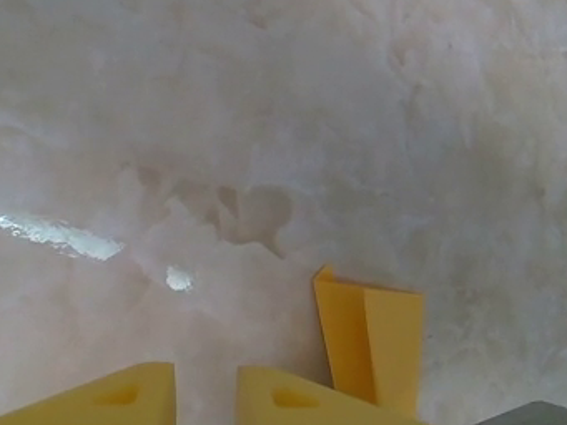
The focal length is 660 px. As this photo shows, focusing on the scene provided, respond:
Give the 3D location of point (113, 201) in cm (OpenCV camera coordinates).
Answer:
(-5.9, -0.4, 22.3)

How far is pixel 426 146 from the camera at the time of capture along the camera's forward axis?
33.3 centimetres

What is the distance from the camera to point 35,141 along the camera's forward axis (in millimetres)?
201

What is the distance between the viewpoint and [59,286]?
214mm

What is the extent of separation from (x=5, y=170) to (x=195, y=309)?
0.09 metres

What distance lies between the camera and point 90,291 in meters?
0.22

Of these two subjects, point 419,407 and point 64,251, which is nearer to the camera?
point 64,251

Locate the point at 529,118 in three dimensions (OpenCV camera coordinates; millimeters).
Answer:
(141, -55, 394)

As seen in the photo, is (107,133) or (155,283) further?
(155,283)

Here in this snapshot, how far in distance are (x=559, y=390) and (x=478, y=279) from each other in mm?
135

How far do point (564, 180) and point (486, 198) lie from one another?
8.6 cm

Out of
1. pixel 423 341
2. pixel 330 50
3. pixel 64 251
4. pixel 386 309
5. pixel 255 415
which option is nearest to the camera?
pixel 255 415

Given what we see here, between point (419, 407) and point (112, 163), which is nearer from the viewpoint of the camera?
point (112, 163)

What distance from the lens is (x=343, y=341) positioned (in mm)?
302

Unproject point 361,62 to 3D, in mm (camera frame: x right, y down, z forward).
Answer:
(35, -67, 295)

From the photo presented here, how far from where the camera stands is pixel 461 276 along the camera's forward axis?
1.207 feet

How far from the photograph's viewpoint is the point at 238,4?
24.5cm

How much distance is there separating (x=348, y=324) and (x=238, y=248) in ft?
0.23

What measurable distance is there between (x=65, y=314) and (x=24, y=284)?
0.02 metres

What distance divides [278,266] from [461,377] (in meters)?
0.16

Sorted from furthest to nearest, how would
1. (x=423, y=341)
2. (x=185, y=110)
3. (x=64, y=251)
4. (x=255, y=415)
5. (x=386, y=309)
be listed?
(x=423, y=341), (x=386, y=309), (x=185, y=110), (x=64, y=251), (x=255, y=415)

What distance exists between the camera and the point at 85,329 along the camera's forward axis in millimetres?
223

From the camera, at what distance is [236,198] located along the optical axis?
0.847 feet
